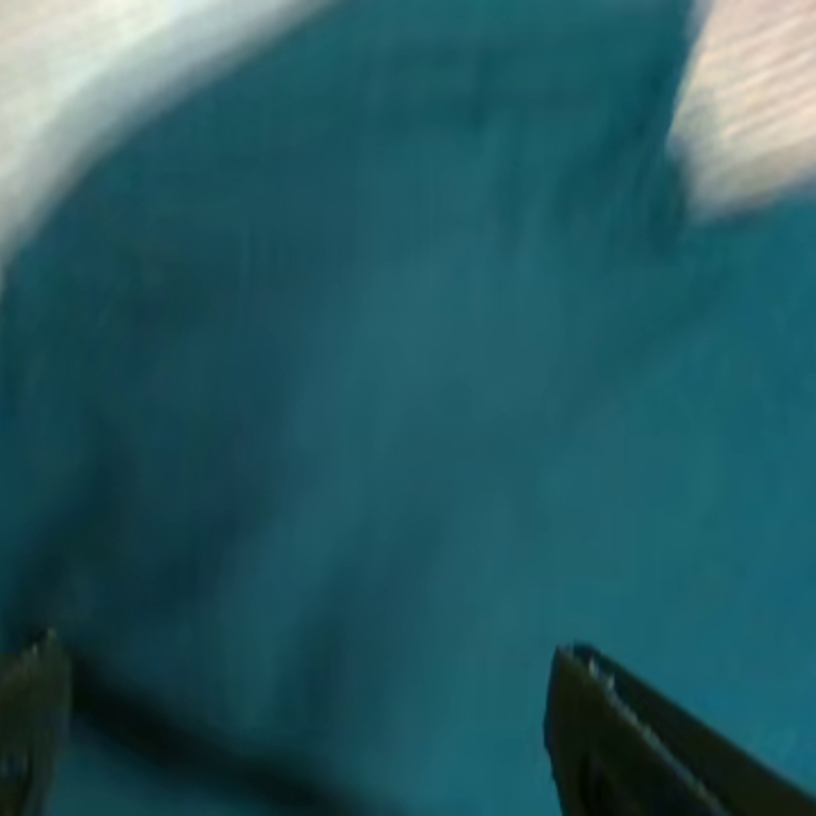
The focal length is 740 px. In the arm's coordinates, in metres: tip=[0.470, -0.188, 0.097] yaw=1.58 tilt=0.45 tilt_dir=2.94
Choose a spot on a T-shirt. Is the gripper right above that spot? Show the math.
T-shirt: pixel (438, 415)
Where the gripper would land: (270, 528)
Error right in the image ≈ 0.046 m
Error up in the image ≈ 0.031 m
Image right, in the arm's axes = (cos(yaw), sin(yaw)) = (cos(1.58), sin(1.58)) = (-0.009, 1.000)
Image up, in the arm's axes = (-sin(yaw), cos(yaw)) = (-1.000, -0.009)
Move = error right * image right + error up * image up = 0.046 * (-0.009, 1.000) + 0.031 * (-1.000, -0.009) = (-0.031, 0.046) m
New position = tip + move = (0.470, -0.188) + (-0.031, 0.046) = (0.439, -0.142) m
Distance to move = sqrt((-0.031)^2 + 0.046^2) = 0.055 m
Lined up (within 0.02 m)? 0.055 >= 0.02, so no
